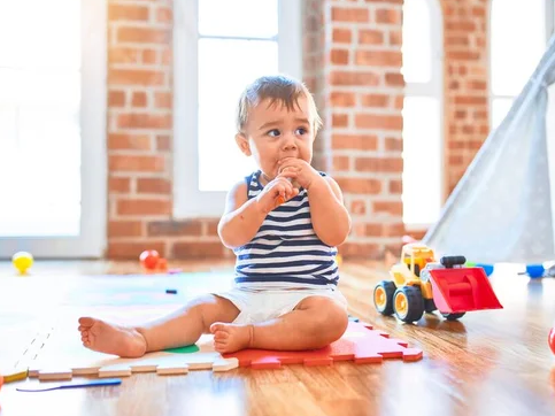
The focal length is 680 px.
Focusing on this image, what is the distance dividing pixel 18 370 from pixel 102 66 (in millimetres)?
2026

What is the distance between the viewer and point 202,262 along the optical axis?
105 inches

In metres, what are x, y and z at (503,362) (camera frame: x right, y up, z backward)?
(0.35, -0.24, -1.07)

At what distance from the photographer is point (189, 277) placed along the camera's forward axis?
2208 millimetres

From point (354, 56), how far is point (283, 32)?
313 millimetres

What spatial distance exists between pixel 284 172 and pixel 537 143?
1.33 metres

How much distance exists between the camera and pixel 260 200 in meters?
1.14

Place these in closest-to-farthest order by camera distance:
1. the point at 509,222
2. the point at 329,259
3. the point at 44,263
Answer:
the point at 329,259
the point at 509,222
the point at 44,263

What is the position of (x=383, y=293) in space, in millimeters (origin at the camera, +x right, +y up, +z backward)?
(235, -190, -1516)

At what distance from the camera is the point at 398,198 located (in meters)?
2.89

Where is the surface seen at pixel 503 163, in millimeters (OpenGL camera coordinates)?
(747, 146, -2247)

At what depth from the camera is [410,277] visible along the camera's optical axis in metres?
1.50

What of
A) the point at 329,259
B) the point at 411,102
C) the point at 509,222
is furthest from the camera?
the point at 411,102

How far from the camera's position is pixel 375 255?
2.86m

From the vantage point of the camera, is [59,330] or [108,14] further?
[108,14]

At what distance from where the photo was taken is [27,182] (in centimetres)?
302

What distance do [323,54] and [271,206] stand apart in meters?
1.84

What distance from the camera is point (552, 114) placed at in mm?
2158

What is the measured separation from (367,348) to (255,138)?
0.42 meters

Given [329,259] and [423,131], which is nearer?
[329,259]

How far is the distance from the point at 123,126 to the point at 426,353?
1.99 metres

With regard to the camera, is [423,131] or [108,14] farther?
[423,131]

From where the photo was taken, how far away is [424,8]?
397cm
